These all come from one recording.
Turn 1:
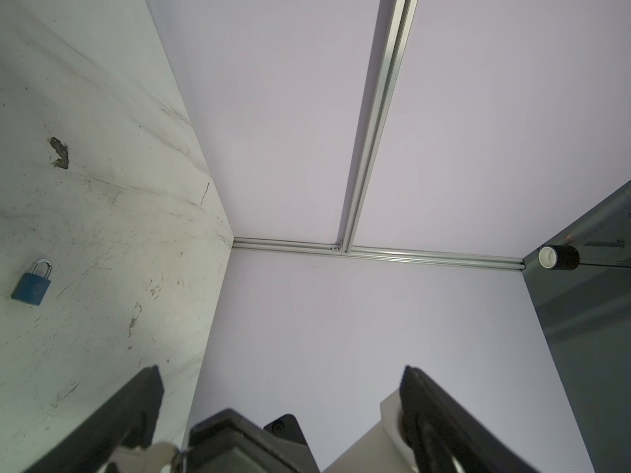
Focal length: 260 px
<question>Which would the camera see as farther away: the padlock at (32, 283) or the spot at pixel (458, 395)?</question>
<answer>the spot at pixel (458, 395)</answer>
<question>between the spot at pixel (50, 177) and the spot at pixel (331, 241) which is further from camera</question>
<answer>the spot at pixel (331, 241)</answer>
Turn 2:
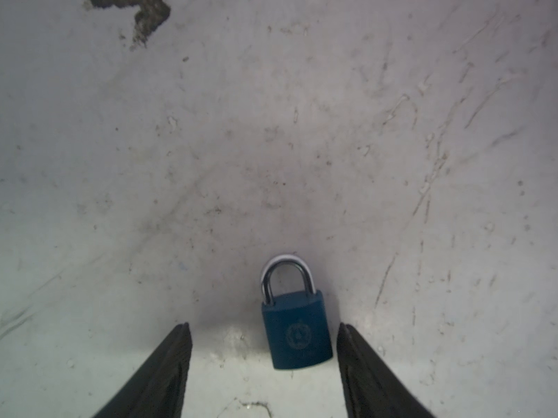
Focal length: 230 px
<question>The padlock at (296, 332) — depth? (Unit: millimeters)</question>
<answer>~91 millimeters</answer>
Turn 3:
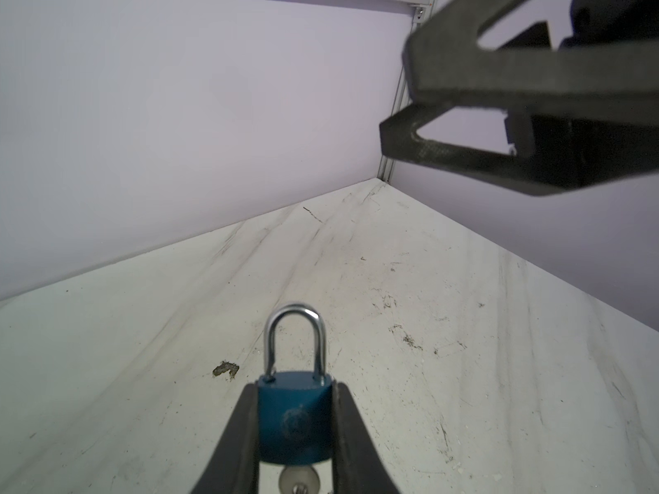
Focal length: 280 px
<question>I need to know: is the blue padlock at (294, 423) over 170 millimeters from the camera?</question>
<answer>no</answer>
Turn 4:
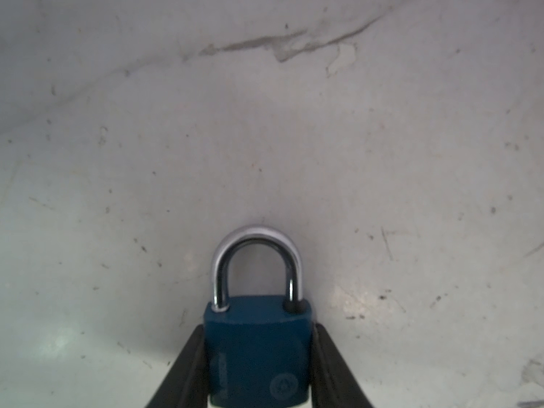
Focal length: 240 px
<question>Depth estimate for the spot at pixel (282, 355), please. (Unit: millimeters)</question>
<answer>~78 millimeters</answer>
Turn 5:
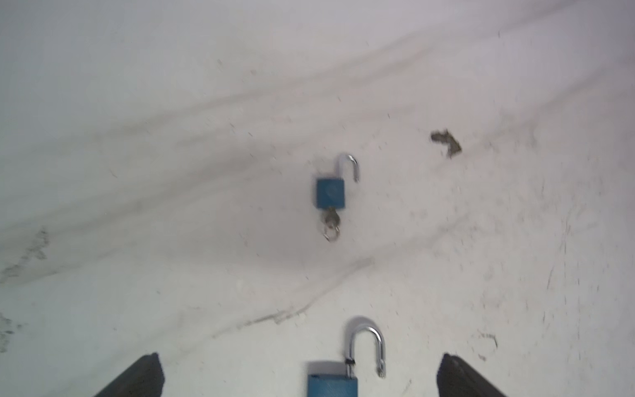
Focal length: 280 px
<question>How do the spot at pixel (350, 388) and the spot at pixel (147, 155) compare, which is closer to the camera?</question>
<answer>the spot at pixel (350, 388)</answer>
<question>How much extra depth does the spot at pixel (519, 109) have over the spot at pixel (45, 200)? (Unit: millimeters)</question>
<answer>~78 millimeters</answer>
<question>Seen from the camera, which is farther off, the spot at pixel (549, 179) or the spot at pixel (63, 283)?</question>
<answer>the spot at pixel (549, 179)</answer>
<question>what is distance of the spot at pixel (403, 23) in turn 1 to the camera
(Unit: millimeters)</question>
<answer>~399 millimeters</answer>
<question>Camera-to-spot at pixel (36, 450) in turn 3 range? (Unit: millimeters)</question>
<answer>~245 millimeters</answer>
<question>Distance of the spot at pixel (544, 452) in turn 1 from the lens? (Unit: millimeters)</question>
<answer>~702 millimeters</answer>
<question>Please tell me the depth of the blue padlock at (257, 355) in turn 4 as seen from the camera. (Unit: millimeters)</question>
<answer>~78 millimeters</answer>
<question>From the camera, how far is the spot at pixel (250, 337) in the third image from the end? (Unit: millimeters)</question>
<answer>~376 millimeters</answer>
